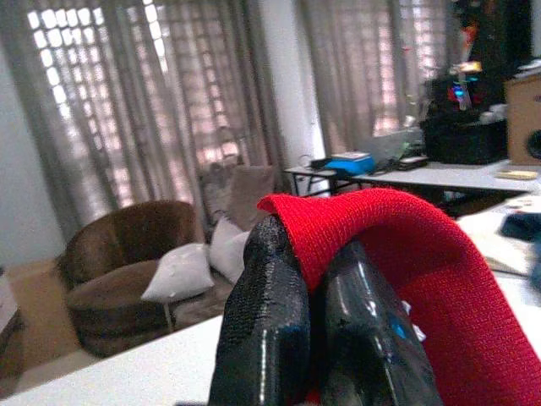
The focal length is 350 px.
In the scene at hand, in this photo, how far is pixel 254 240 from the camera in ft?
0.248

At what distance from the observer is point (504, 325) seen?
91 mm

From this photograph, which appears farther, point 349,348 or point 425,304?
point 425,304

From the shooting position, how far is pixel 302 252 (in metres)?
0.067

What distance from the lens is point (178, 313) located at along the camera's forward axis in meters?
1.230

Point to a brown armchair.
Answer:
[127,270]

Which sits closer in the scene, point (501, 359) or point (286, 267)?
point (286, 267)

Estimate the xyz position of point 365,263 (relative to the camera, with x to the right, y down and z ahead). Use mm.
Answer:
(19, 12, 70)

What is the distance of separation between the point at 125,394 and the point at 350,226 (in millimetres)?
569

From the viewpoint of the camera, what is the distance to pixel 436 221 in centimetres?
8.8

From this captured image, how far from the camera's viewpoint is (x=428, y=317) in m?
0.097

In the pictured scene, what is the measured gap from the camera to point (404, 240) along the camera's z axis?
9.1cm

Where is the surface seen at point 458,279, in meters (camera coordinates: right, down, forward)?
(0.051, 0.021, 0.094)

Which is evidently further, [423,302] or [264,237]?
[423,302]

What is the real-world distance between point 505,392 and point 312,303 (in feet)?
0.213

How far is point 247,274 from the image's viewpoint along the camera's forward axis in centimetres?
6.9

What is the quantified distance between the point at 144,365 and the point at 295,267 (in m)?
0.602
